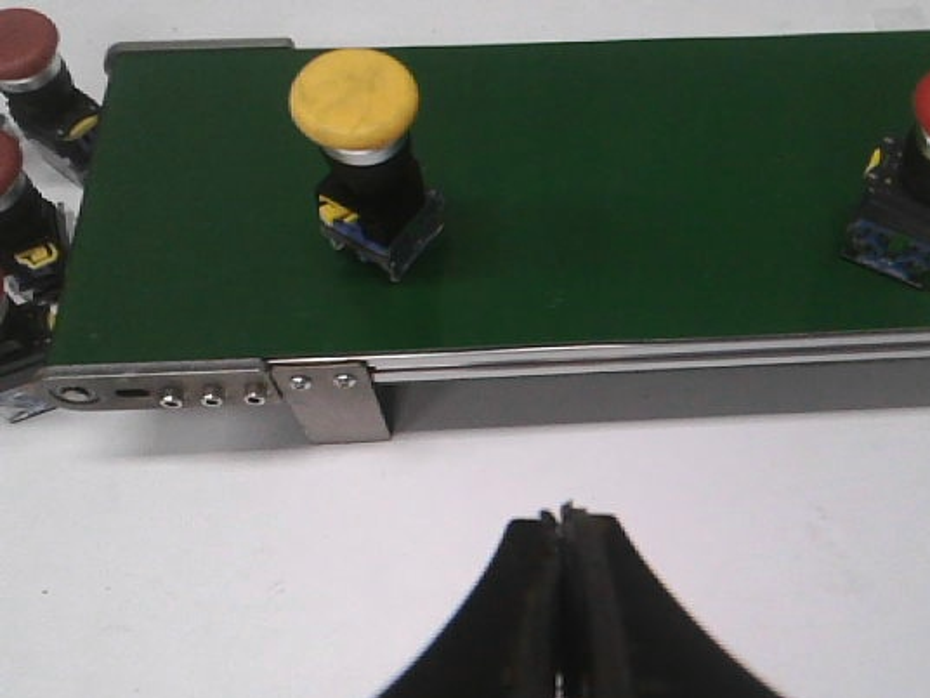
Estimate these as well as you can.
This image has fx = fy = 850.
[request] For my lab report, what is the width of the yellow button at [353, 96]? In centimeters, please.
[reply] Maybe 4 centimeters.
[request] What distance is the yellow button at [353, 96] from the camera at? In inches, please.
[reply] Approximately 10 inches.
